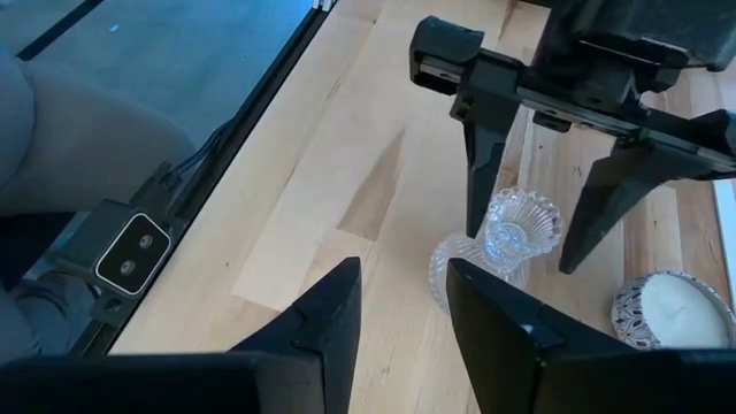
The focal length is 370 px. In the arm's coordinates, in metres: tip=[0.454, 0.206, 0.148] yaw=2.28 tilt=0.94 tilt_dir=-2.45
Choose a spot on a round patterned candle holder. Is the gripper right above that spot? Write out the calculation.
Round patterned candle holder: at (633, 327)
Going straight down, the gripper lands at: (387, 367)
Offset right in the picture ≈ 0.153 m
Offset up in the picture ≈ 0.020 m
Picture right, in the arm's axes = (cos(yaw), sin(yaw)) = (cos(2.28), sin(2.28)) = (-0.651, 0.759)
Picture up, in the arm's axes = (-sin(yaw), cos(yaw)) = (-0.759, -0.651)
Move = offset right · picture right + offset up · picture up = 0.153 · (-0.651, 0.759) + 0.020 · (-0.759, -0.651) = (-0.115, 0.103) m
New position = tip + move = (0.454, 0.206) + (-0.115, 0.103) = (0.339, 0.309) m
Distance to move = √((-0.115)² + 0.103²) = 0.154 m
Lined up (within 0.02 m)? 0.154 ≥ 0.02, so no
